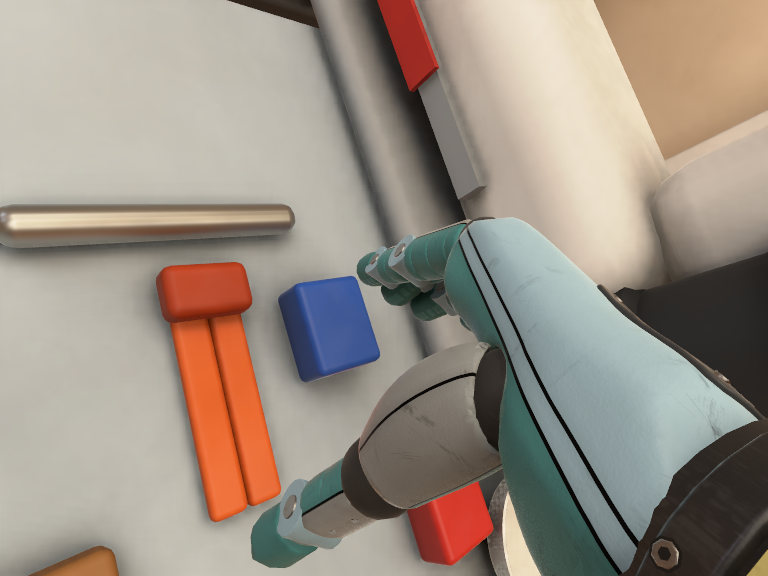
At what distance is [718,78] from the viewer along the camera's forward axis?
4.706ft

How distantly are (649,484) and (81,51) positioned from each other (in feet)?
1.13

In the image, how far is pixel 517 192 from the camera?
334 mm

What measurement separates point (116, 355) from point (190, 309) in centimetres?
4.2

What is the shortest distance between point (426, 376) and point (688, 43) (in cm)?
186.3

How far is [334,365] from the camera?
0.28m

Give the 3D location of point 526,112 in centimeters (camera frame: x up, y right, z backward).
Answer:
(12.4, 10.1, -32.7)

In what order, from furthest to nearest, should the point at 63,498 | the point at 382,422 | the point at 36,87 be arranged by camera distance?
the point at 36,87
the point at 63,498
the point at 382,422

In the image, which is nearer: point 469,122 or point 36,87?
point 36,87

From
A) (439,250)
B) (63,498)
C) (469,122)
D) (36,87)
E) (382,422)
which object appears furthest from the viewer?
(469,122)

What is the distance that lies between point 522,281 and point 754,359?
0.21 meters

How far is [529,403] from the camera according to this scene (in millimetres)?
83

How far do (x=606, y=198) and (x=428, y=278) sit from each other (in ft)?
0.66

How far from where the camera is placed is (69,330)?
22.6cm

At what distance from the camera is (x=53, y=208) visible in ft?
0.72

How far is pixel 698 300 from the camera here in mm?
265

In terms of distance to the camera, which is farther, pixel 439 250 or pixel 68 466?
pixel 68 466

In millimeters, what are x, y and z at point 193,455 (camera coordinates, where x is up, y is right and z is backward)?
(-88, -100, -242)

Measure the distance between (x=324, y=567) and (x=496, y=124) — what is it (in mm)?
313

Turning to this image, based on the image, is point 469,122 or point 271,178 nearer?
point 271,178

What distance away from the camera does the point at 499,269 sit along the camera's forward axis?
113 mm

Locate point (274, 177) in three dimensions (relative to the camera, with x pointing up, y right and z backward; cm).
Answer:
(8.0, -7.9, -33.3)

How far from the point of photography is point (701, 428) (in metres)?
0.07
